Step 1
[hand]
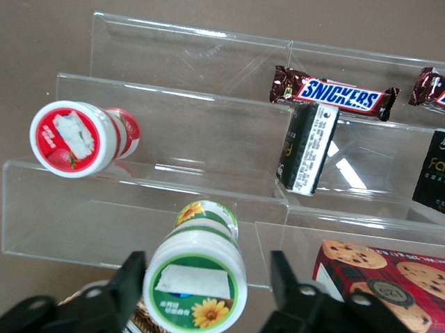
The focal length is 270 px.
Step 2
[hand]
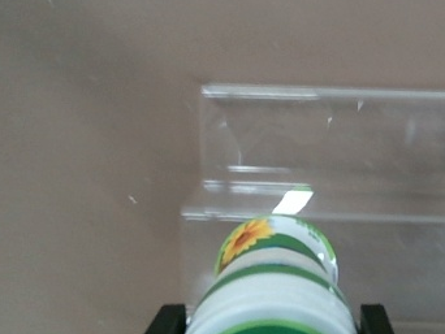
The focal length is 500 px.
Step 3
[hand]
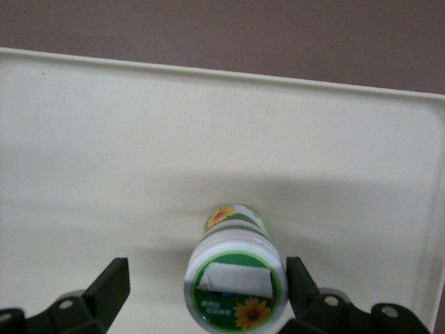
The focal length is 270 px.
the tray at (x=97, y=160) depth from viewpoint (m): 0.21
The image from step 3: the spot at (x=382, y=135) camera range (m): 0.21
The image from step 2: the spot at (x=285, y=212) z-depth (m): 0.43
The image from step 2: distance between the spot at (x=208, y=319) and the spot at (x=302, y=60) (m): 0.30
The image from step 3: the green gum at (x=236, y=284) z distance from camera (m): 0.14
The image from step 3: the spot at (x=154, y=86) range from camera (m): 0.20
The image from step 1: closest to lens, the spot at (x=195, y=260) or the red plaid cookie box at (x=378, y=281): spot at (x=195, y=260)
